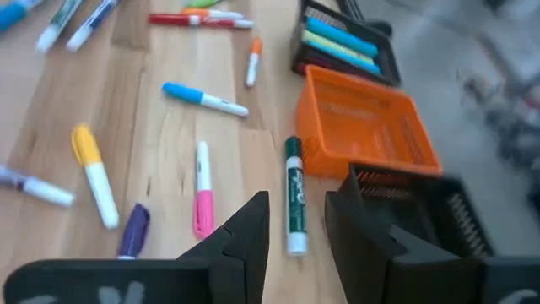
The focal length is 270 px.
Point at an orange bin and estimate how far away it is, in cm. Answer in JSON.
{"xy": [364, 127], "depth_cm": 36.3}
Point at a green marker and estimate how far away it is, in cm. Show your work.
Position in the image: (294, 193)
Edge pixels: (292, 136), (297, 256)
Apparent size = √((297 - 292)² + (256 - 136)²) = 120 px
Physical size ≈ 12.0 cm
Depth = focal length · physical size / apparent size = 270 · 12.0 / 120 = 27.0 cm
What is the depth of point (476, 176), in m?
1.999
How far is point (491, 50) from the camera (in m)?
3.507
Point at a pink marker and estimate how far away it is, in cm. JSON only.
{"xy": [202, 200], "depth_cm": 22.3}
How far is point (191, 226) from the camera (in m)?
0.220
